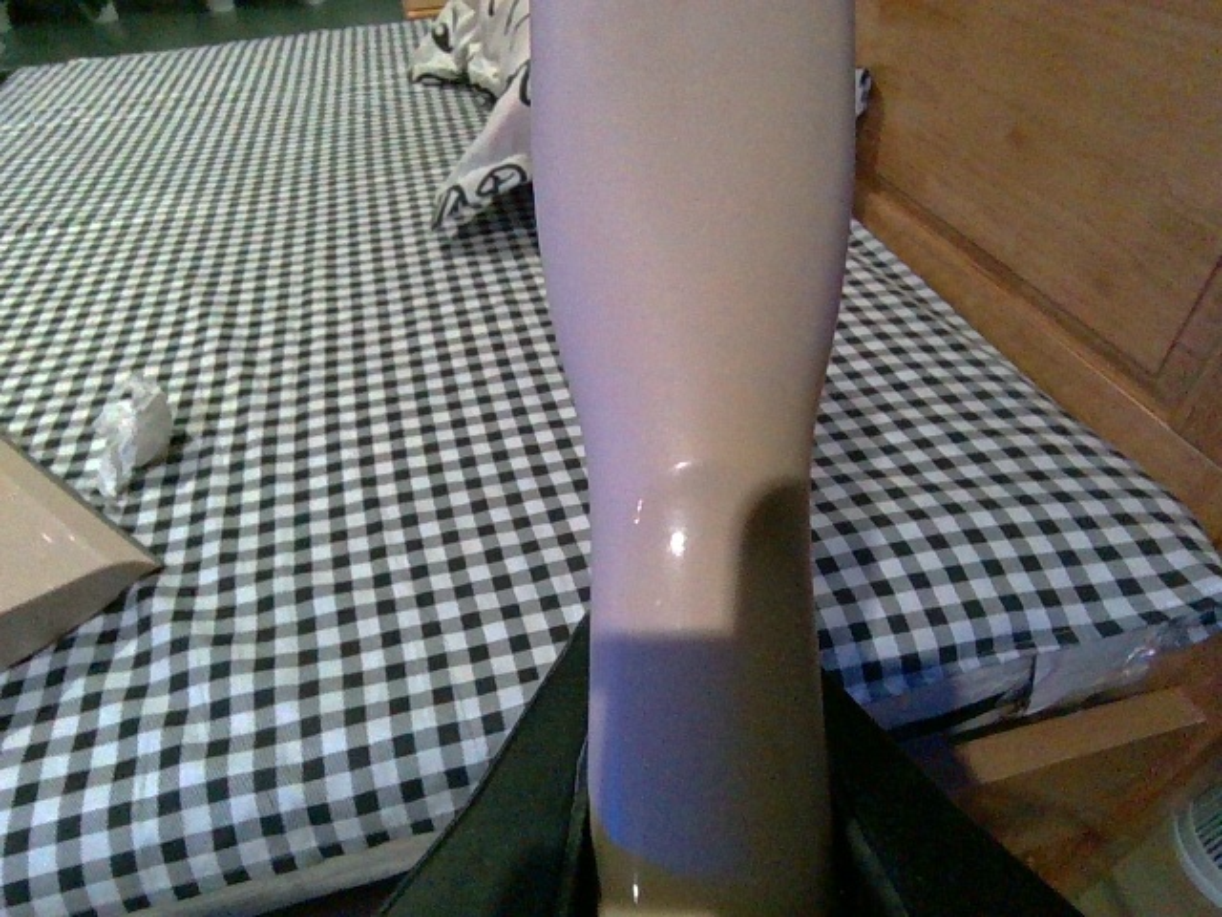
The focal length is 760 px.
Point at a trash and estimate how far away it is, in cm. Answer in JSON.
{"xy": [128, 434], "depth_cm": 48.9}
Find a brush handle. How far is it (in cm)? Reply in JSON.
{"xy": [695, 327], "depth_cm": 8.1}
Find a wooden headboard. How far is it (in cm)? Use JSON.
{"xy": [1070, 172], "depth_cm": 51.8}
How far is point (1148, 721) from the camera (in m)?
0.505
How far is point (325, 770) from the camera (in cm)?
35.5
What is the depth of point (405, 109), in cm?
102.5
